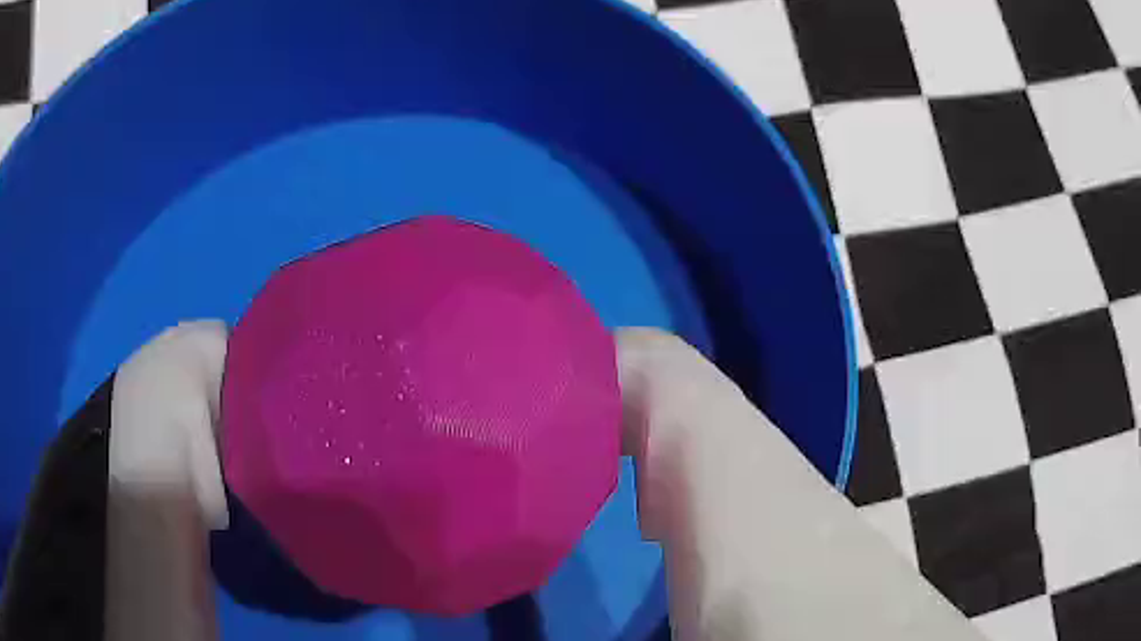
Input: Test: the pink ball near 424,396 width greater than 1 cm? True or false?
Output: true
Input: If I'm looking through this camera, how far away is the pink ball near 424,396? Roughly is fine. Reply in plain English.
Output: 10 cm, roughly.
